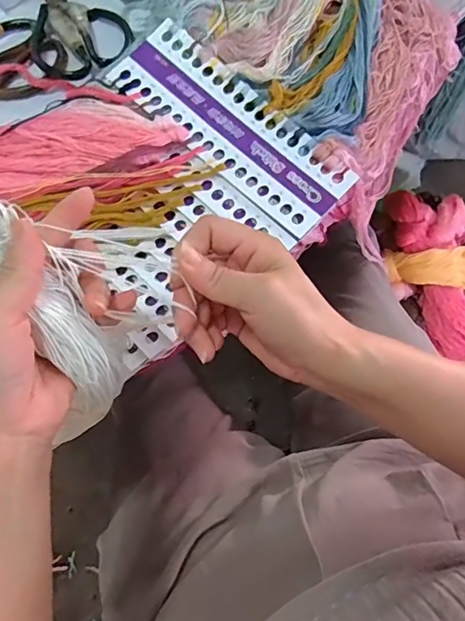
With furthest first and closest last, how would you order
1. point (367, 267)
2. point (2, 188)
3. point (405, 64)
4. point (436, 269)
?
point (436, 269), point (367, 267), point (405, 64), point (2, 188)

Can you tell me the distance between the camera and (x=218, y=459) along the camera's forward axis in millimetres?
550

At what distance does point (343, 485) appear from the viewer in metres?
0.45

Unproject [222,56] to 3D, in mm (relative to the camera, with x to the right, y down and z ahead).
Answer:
(-9, -241, 460)

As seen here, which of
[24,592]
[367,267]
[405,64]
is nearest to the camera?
[24,592]

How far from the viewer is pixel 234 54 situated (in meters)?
0.46

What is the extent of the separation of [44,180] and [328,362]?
11.76 inches

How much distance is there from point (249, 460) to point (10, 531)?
322 mm

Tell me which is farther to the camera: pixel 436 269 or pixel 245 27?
pixel 436 269

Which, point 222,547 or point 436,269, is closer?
point 222,547

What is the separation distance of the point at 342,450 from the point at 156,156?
0.34m

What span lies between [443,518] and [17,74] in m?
0.60

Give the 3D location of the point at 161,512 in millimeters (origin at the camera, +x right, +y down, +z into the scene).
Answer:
(-72, 206, 508)

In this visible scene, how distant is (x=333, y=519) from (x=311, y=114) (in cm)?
35.8

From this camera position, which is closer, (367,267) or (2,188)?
(2,188)

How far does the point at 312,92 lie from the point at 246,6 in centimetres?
11.5

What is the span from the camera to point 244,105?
1.490ft

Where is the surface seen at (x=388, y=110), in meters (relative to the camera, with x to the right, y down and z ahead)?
(0.155, -0.199, 0.485)

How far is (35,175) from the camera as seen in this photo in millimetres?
432

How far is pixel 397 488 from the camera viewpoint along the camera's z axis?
0.43 m

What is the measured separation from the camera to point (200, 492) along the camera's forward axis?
1.712ft

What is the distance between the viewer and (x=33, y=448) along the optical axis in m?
0.26

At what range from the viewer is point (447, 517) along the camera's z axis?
41.0 centimetres
